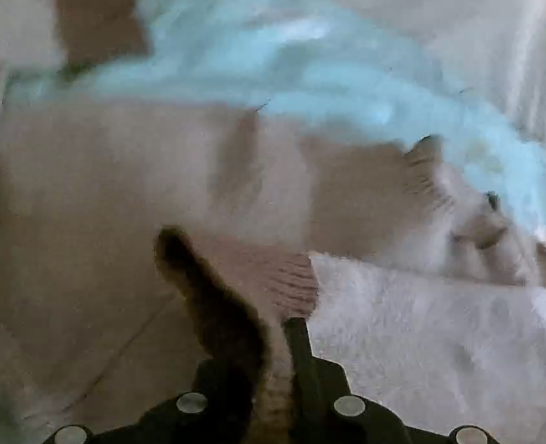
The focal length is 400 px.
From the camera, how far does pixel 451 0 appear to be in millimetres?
392

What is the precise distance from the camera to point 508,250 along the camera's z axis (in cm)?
28.3

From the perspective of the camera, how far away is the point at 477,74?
0.458 metres

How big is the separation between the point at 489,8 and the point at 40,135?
49.8cm

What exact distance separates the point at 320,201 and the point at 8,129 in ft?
0.568

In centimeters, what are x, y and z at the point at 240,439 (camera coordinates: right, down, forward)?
(-0.7, 4.4, 7.2)

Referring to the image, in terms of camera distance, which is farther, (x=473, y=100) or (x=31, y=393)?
(x=473, y=100)

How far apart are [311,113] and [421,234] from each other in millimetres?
118

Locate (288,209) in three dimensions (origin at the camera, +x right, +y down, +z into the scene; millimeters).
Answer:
(8, -7, 208)

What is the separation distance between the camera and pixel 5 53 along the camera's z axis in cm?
17.7

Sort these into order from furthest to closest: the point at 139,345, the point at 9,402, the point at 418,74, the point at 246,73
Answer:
the point at 418,74
the point at 246,73
the point at 139,345
the point at 9,402

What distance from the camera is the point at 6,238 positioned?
13.1 cm

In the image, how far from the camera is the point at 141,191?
172 mm

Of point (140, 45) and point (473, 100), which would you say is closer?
point (140, 45)

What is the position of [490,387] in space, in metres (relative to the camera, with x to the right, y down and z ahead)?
(0.131, 0.099, 0.198)

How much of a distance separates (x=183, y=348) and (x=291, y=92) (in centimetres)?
20.7

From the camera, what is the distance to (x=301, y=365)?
0.306ft

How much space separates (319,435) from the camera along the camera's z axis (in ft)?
0.237

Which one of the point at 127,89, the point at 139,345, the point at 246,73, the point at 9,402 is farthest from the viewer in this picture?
the point at 246,73

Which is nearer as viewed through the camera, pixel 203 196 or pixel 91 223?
pixel 91 223

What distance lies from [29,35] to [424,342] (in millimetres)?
298

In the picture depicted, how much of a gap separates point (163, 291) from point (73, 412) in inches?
2.34

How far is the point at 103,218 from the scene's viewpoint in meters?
0.156
